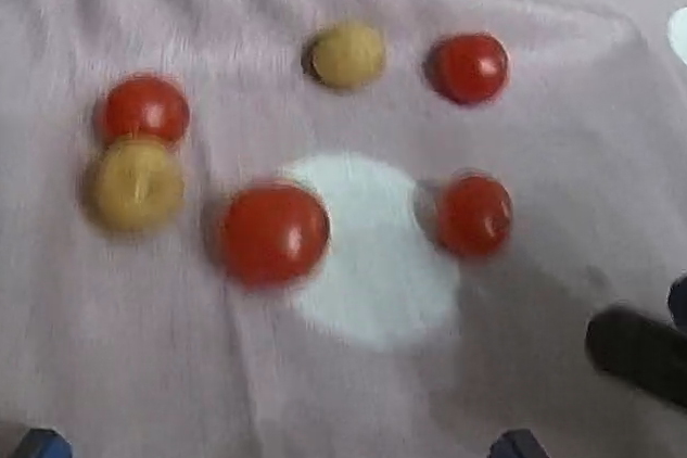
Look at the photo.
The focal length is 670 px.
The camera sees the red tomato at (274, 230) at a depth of eighteen centimetres.
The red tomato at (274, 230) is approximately three centimetres in width.
